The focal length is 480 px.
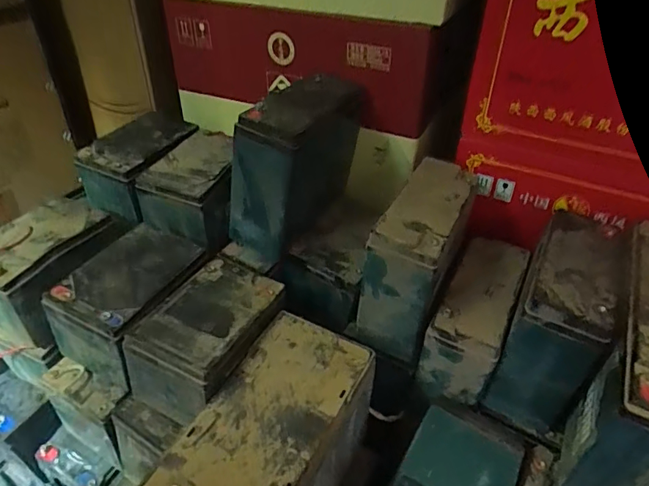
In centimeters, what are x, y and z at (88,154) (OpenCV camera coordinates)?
(-31.1, -11.7, 63.1)

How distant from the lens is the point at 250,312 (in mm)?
502

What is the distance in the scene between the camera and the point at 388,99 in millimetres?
629

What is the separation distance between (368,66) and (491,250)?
268mm

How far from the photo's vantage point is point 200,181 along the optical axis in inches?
23.42

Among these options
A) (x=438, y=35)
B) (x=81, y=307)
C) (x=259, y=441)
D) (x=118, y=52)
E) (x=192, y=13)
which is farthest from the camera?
(x=118, y=52)

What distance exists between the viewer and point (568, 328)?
42.7cm

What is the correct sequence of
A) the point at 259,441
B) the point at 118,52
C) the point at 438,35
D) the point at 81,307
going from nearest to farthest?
the point at 259,441 → the point at 81,307 → the point at 438,35 → the point at 118,52

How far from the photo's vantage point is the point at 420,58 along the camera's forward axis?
0.560 m

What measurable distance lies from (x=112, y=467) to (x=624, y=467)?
1.804 feet

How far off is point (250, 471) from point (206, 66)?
24.36 inches

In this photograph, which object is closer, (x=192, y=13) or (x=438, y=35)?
(x=438, y=35)

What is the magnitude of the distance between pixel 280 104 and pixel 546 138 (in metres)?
0.305

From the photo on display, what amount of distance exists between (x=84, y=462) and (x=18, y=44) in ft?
1.871

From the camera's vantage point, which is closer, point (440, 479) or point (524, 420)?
point (440, 479)

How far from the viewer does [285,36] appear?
594mm

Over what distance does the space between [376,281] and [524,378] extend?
0.175 m

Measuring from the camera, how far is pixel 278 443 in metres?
0.417

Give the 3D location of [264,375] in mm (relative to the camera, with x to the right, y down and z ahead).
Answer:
(-59, 130, 470)

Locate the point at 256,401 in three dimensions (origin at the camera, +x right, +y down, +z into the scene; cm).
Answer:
(-6.3, 14.9, 44.8)

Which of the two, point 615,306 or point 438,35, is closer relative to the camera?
point 615,306

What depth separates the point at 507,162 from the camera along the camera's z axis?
22.96 inches

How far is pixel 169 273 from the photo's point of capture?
526mm
